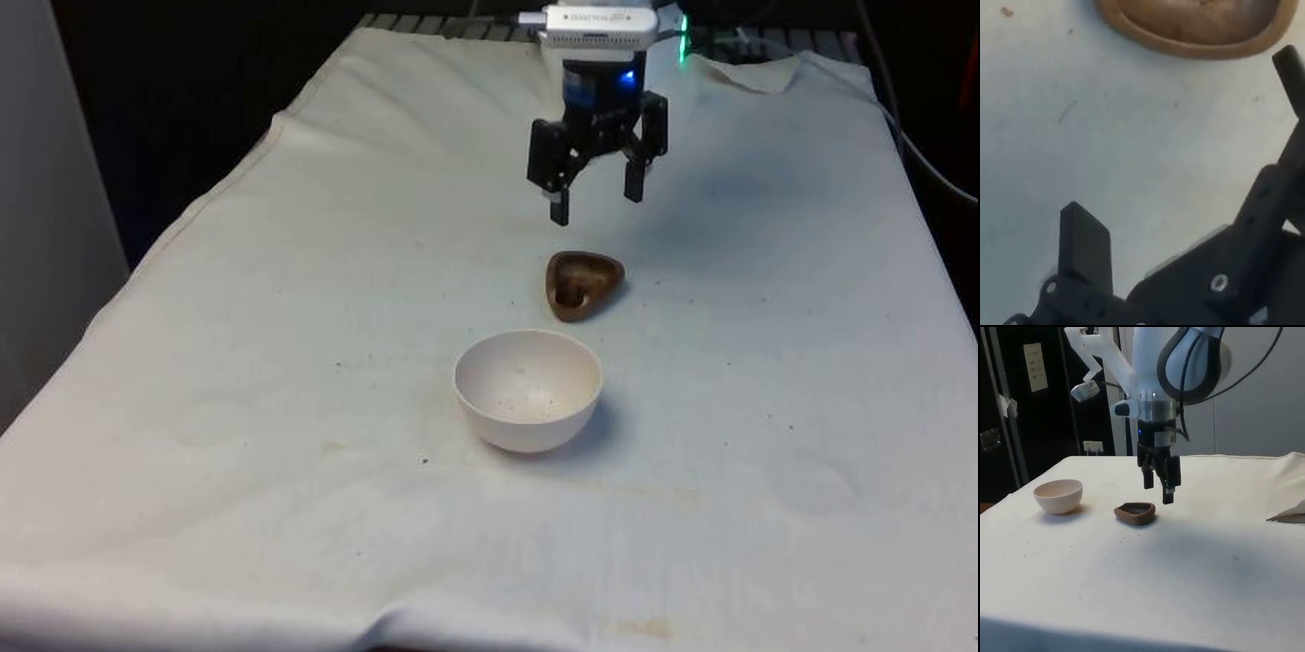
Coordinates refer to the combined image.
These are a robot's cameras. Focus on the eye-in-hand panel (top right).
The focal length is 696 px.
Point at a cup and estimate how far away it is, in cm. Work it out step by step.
Location: (1200, 0)
Opposite edges: (1096, 5), (1296, 5)
Apparent span = 1296 - 1096 = 200 px
Physical span: about 7.5 cm
Depth = focal length * physical span / apparent span = 696 * 7.5 / 200 = 26.1 cm
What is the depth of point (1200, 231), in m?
0.35
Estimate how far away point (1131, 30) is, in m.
0.27
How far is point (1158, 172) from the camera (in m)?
0.33
